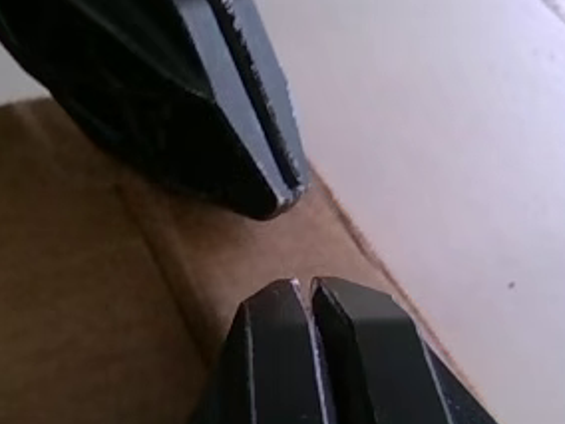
sensor-to-point x=564, y=305 distance - 20.3 cm
point x=24, y=213 camera distance - 11.6 cm
point x=456, y=180–point x=243, y=383 distance - 16.4 cm
d(point x=540, y=277, point x=277, y=275) - 11.6 cm
nearer to lens (point x=243, y=383 / point x=518, y=299) - Point x=243, y=383
